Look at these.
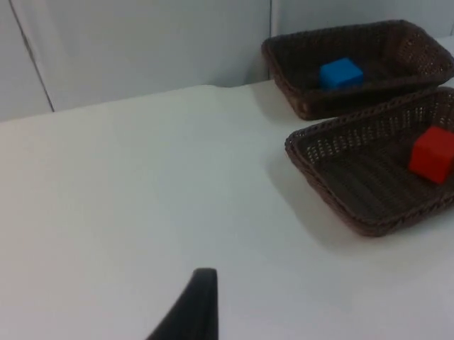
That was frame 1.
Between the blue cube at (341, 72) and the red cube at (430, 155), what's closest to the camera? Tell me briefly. The red cube, I think.
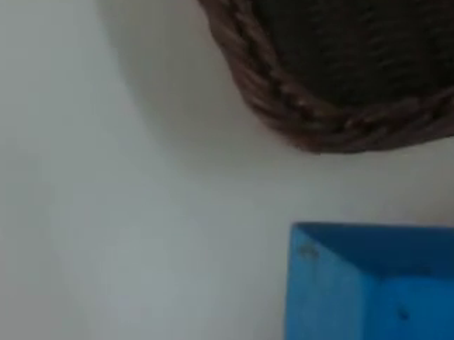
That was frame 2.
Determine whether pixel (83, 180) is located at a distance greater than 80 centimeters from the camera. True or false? false
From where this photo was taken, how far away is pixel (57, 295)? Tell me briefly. Estimated at 31.5 centimeters.
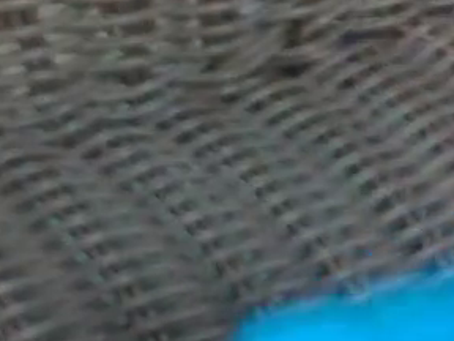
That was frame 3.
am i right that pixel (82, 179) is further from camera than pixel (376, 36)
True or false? false
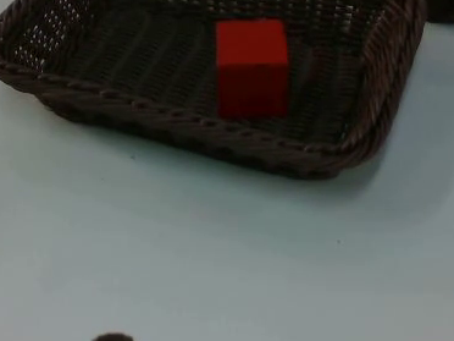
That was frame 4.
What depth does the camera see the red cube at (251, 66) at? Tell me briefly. Close to 50.6 centimeters.
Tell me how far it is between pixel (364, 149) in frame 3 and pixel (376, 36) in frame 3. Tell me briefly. Best guess: 3.3 centimeters.
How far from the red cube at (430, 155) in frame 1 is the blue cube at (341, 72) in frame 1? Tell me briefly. About 20.4 centimeters.
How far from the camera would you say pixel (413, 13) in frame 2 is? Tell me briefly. 37.5 centimeters.
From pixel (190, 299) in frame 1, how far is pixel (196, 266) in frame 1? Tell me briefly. Straight line: 43.0 centimeters.
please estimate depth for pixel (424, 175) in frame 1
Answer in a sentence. That's 58.5 centimeters.
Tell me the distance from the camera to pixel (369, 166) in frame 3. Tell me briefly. 21.7 centimeters.
